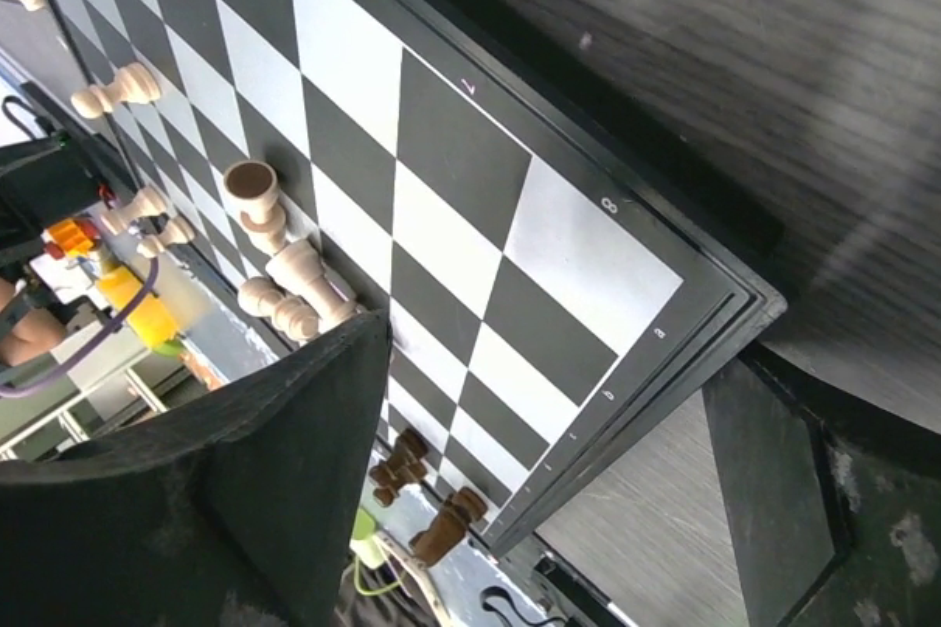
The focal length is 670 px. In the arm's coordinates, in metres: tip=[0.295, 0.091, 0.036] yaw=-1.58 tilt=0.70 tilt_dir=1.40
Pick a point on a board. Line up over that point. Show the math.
Board: pixel (570, 301)
Where the gripper would land: (567, 306)
Error right in the image ~ 0.001 m
Error up in the image ~ 0.002 m
Image right, in the arm's axes = (cos(yaw), sin(yaw)) = (cos(-1.58), sin(-1.58)) = (-0.009, -1.000)
Image up, in the arm's axes = (-sin(yaw), cos(yaw)) = (1.000, -0.009)
Move = error right * image right + error up * image up = 0.001 * (-0.009, -1.000) + 0.002 * (1.000, -0.009) = (0.002, -0.001) m
New position = tip + move = (0.295, 0.091) + (0.002, -0.001) = (0.297, 0.090) m
Length of the move = sqrt(0.002**2 + (-0.001)**2) = 0.002 m
Lined up before the move (within 0.02 m)? 0.002 < 0.02, so yes
